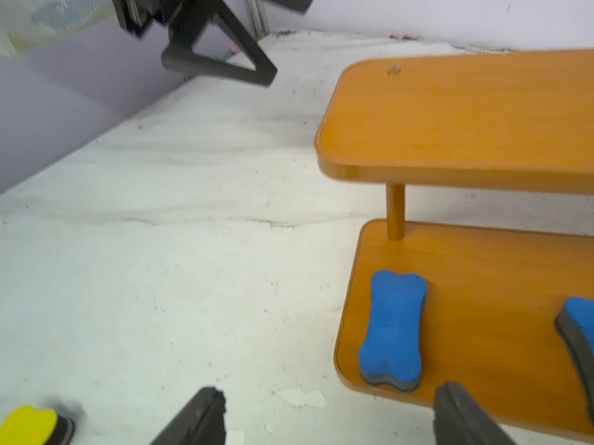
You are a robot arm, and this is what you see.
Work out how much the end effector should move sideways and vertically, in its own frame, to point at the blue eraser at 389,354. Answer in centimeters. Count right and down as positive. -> [+3.6, +7.0]
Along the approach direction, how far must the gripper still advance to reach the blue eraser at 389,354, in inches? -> 3.1
